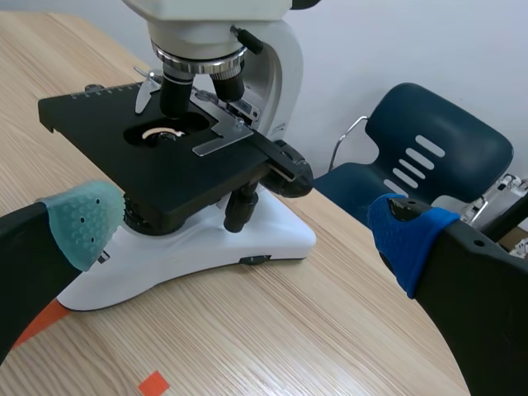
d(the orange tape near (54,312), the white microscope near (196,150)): 20.8 cm
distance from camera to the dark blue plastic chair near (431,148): 109.0 cm
